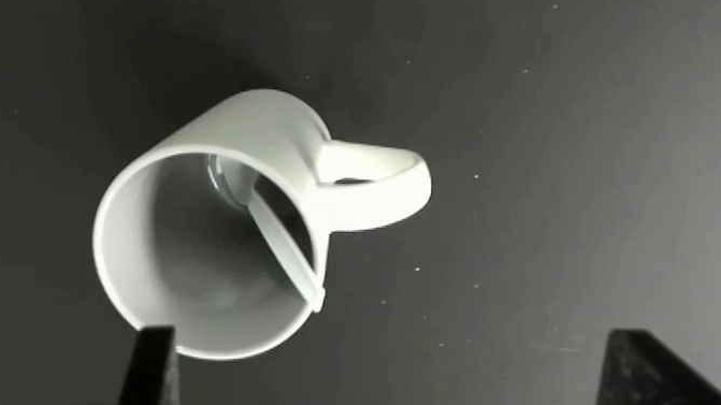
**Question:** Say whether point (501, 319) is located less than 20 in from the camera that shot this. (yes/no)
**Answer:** Yes

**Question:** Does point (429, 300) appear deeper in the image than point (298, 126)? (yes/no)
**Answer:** Yes

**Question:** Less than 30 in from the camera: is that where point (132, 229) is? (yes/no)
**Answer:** Yes

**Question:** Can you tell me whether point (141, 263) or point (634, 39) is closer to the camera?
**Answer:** Point (141, 263).

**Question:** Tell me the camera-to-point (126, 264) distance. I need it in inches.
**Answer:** 11.6 in or so.

